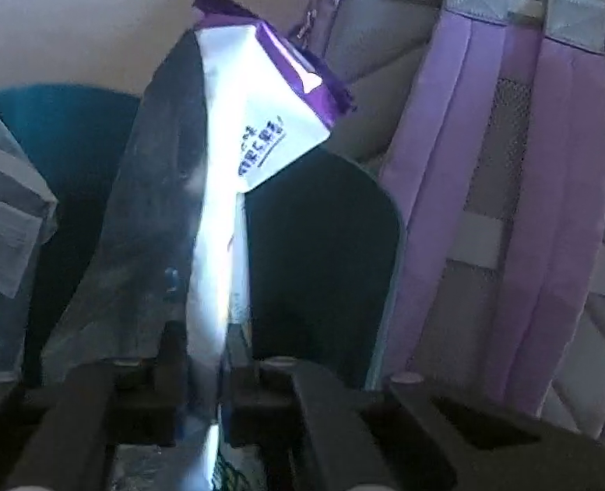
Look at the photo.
What's the depth to point 206,62?

The camera is 11.4 cm from point 206,62.

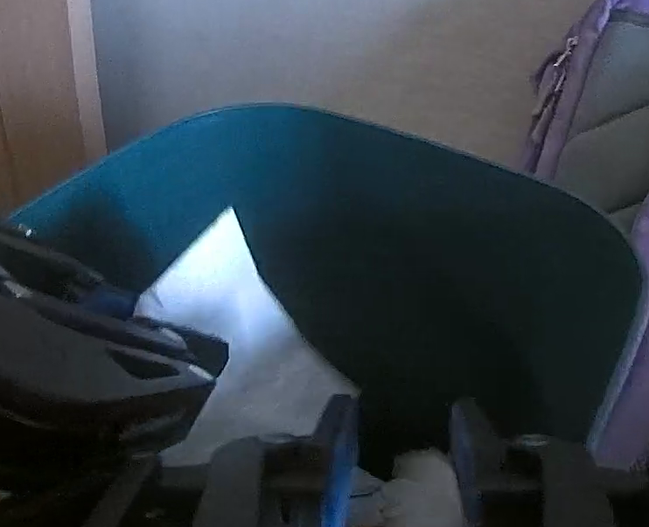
What's the depth to point 528,15?

The camera is 46.9 cm from point 528,15.

